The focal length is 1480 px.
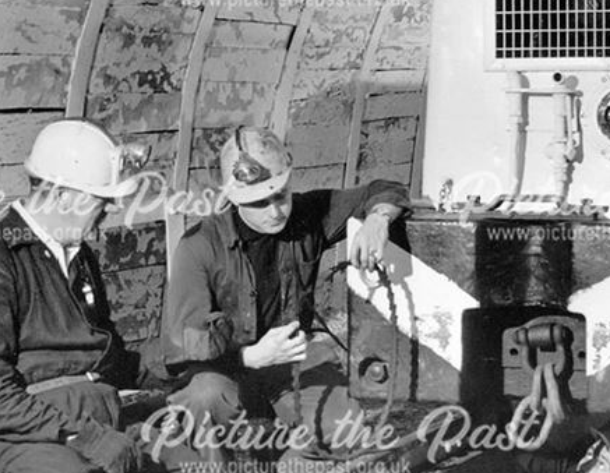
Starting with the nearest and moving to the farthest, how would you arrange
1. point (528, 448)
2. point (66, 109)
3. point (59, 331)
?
1. point (59, 331)
2. point (528, 448)
3. point (66, 109)

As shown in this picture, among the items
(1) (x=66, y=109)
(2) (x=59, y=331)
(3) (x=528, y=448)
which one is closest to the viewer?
(2) (x=59, y=331)

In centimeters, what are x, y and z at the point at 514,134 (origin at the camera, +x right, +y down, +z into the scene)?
(90, -44, 635)

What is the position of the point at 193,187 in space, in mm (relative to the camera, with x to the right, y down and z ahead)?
(-667, -293, 8860)

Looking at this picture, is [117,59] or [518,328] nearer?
[518,328]

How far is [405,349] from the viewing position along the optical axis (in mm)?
6091

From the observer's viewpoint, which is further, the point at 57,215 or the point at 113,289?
the point at 113,289

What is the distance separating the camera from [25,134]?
24.6ft

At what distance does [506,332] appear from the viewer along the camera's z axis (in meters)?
6.04

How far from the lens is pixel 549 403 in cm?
592

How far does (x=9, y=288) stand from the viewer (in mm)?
5095

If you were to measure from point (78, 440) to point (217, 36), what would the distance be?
13.2ft

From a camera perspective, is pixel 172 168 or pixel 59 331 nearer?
pixel 59 331

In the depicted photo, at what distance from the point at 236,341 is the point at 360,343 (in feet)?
1.76

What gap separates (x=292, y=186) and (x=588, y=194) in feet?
12.5

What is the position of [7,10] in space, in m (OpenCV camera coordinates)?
(-1.42, -1.08, 7.07)

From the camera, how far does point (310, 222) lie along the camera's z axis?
6.30 metres

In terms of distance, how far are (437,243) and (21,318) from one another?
5.69 feet

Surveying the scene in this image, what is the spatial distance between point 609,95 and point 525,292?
937 mm

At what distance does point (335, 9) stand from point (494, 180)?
3700 millimetres

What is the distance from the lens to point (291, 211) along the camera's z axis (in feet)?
20.4

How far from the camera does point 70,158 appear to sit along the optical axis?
5.22 m

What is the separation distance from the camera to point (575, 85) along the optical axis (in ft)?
20.4
